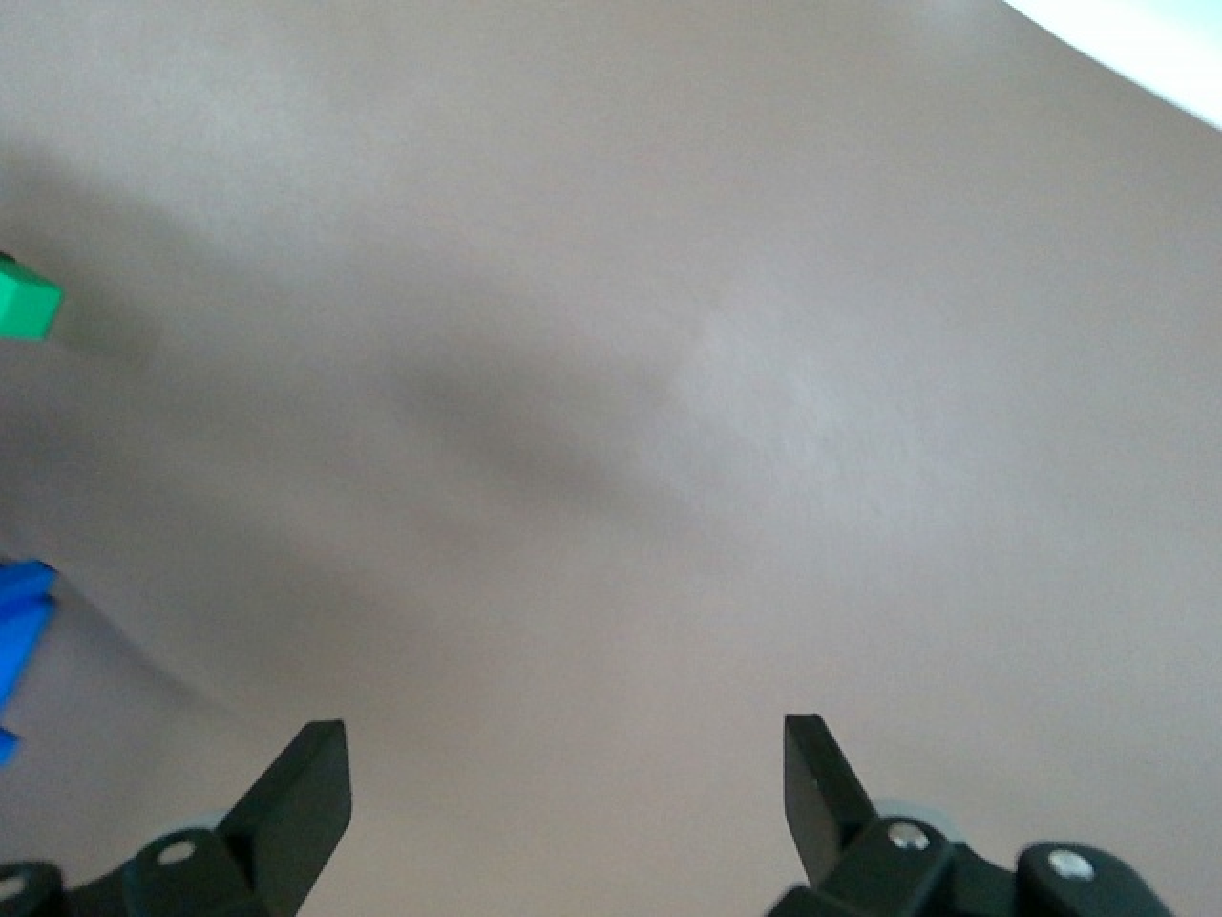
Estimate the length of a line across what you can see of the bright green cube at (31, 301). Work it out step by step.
Actual span ≈ 4.0 cm
Opposite edges: (31, 272), (31, 339)
Span in the image = 339 − 272 = 67 px
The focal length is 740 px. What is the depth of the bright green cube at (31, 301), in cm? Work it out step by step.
Distance = focal length × actual span ÷ span in the image = 740 × 4.0 ÷ 67 = 44.2 cm
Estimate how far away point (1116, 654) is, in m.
0.43
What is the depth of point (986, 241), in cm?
40.7
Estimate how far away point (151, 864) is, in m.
0.10
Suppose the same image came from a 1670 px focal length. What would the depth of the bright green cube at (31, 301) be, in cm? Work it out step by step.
Distance = focal length × actual span ÷ span in the image = 1670 × 4.0 ÷ 67 = 99.7 cm
